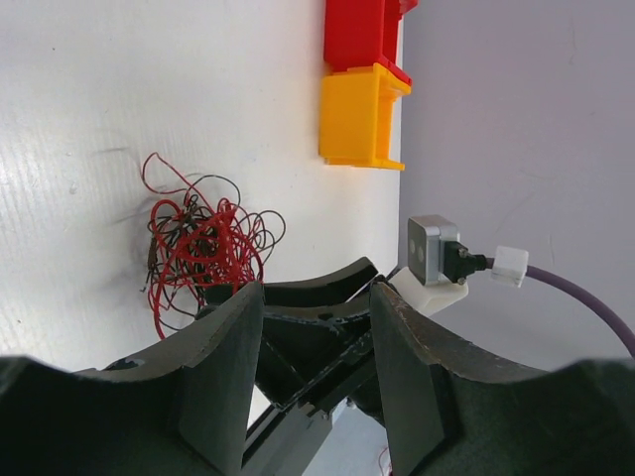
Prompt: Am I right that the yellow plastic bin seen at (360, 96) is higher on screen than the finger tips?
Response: Yes.

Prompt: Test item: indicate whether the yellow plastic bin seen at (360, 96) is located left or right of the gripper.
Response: For the yellow plastic bin seen at (360, 96), it's right.

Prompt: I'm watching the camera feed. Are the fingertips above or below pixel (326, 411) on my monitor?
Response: The fingertips appear above pixel (326, 411) in the frame.

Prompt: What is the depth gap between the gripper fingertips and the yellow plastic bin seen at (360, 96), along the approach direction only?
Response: 34.6 centimeters forward.

